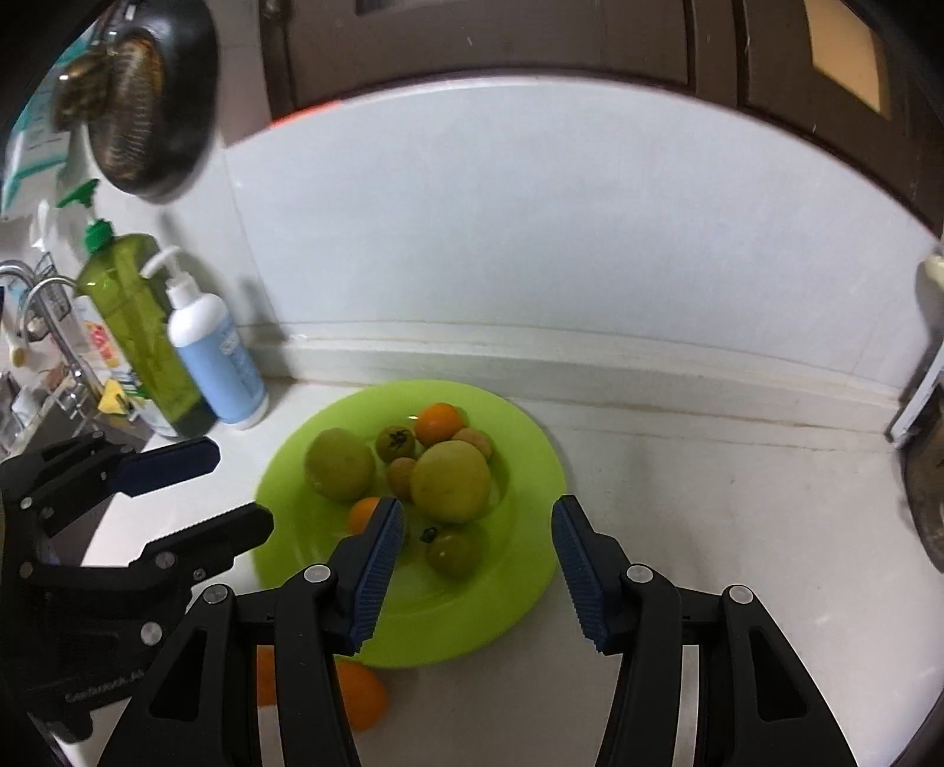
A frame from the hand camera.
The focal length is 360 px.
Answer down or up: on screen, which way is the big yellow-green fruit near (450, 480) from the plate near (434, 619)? up
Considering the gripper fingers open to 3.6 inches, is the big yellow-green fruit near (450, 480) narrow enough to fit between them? yes
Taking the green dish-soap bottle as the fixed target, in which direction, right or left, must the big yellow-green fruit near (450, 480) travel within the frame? left
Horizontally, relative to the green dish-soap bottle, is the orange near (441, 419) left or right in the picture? right
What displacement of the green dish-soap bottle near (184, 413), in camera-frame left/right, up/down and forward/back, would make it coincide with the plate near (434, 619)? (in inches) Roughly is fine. right: 11 inches, then down: 4 inches, then back: 4 inches
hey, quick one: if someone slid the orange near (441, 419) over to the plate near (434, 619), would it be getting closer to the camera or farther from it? closer
